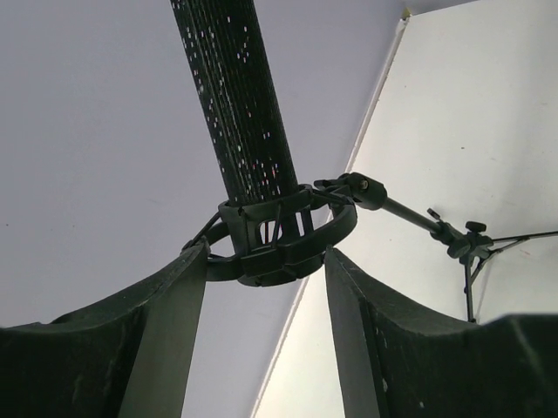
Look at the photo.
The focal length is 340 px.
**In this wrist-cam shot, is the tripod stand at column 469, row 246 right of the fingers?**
yes

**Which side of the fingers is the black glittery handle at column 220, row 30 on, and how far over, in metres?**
Looks like 0.020 m left.

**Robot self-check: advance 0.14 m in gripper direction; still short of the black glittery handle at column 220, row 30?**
no

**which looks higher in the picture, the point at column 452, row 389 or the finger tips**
In the picture, the finger tips appear higher than the point at column 452, row 389.

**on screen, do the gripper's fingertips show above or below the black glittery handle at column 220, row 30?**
In the frame, the gripper's fingertips are below the black glittery handle at column 220, row 30.

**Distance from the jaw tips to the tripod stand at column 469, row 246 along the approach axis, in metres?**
Estimated 0.151 m.

